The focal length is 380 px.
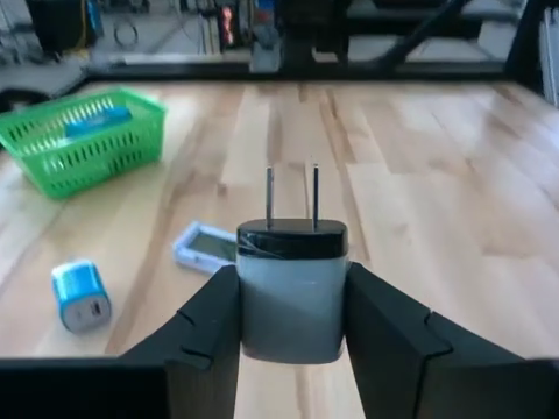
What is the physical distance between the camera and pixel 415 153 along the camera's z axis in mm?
427

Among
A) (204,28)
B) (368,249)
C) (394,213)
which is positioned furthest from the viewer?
(204,28)

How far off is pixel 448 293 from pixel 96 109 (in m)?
0.413

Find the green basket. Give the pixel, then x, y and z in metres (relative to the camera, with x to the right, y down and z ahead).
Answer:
(83, 140), at (-0.182, -0.064, 0.338)

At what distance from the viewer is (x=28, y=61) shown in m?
3.797

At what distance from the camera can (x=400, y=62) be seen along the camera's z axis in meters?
0.622

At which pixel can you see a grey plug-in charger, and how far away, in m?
(291, 305), 0.087 m

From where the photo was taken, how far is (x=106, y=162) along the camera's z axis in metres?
0.366

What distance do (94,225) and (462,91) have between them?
21.83 inches

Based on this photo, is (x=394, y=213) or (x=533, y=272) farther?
(x=394, y=213)

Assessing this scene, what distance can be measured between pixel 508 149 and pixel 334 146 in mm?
195

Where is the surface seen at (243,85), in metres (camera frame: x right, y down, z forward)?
(-0.059, -0.202, 0.613)

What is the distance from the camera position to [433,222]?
323mm

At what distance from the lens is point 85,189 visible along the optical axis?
36.1 centimetres

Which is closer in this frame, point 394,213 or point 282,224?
point 282,224

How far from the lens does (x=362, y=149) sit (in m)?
0.432

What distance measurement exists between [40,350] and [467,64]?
2.357 ft

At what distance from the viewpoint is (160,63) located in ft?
2.180

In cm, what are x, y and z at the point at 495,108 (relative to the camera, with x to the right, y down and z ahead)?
(29.9, -14.0, 53.7)
